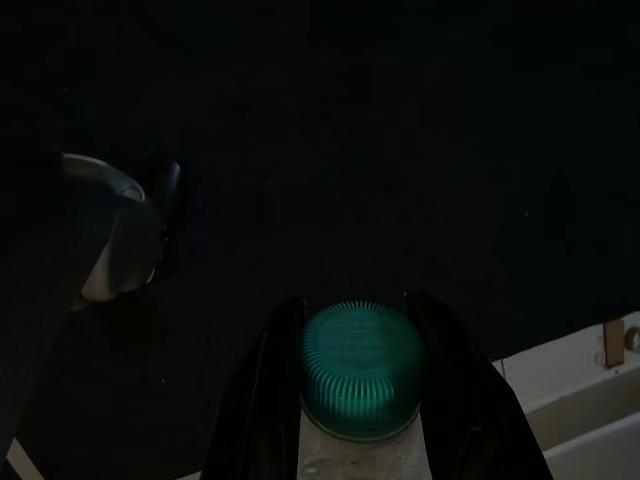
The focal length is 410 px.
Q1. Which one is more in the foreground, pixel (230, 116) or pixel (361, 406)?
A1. pixel (361, 406)

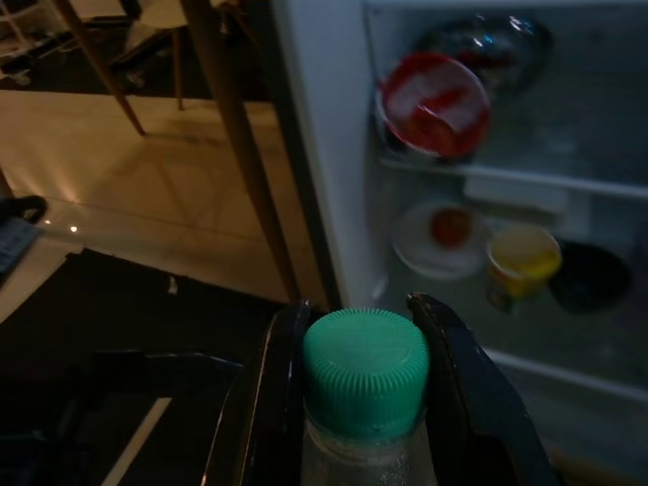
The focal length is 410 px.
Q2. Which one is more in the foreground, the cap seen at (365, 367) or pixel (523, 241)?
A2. the cap seen at (365, 367)

